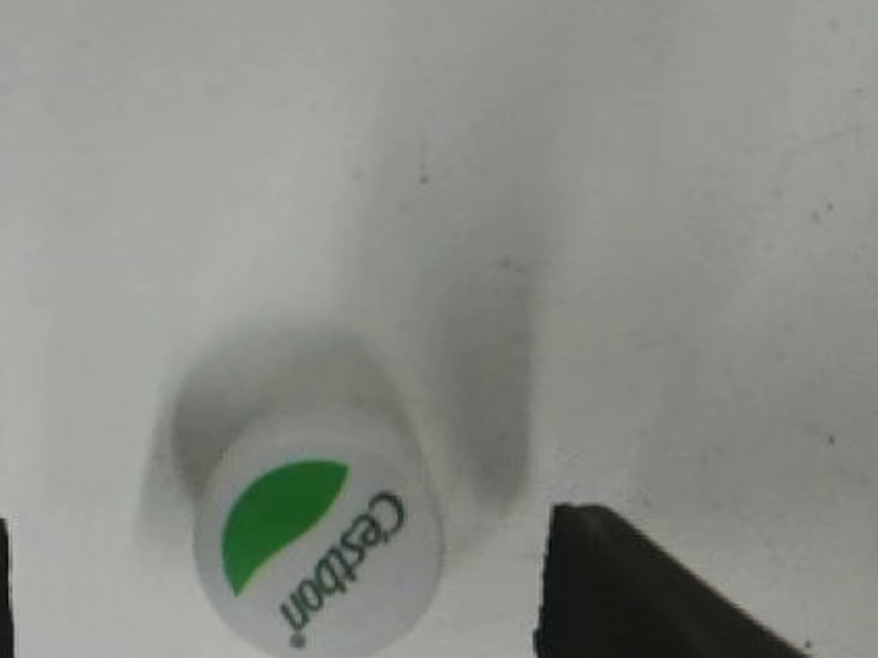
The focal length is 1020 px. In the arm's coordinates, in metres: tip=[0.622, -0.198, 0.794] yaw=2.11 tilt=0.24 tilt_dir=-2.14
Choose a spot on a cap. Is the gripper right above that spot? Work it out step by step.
Cap: at (317, 544)
Spot straight below the gripper: (284, 572)
Gap right in the picture ≈ 0.003 m
Gap up in the picture ≈ 0.004 m
Picture right, in the arm's axes = (cos(yaw), sin(yaw)) = (cos(2.11), sin(2.11)) = (-0.513, 0.858)
Picture up, in the arm's axes = (-sin(yaw), cos(yaw)) = (-0.858, -0.513)
Move = gap right × picture right + gap up × picture up = 0.003 × (-0.513, 0.858) + 0.004 × (-0.858, -0.513) = (-0.005, 0.001) m
Target = tip + move = (0.622, -0.198) + (-0.005, 0.001) = (0.617, -0.197) m
Length of the move = √((-0.005)² + 0.001²) = 0.005 m
Lined up (within 0.02 m)? 0.005 < 0.02, so yes
